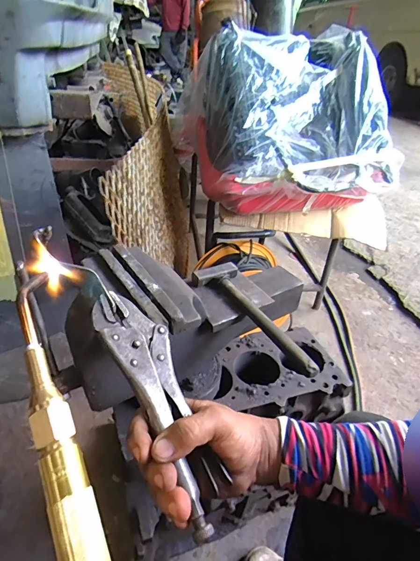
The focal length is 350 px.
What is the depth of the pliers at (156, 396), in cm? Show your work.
Opposite edges: (100, 295), (213, 532)
Real size across the line of sight: about 23.3 cm
Size in the image = sqrt((213 - 100)^2 + (532 - 295)^2) = 263 px
Distance = focal length * real size / size in the image = 350 * 23.3 / 263 = 31.0 cm
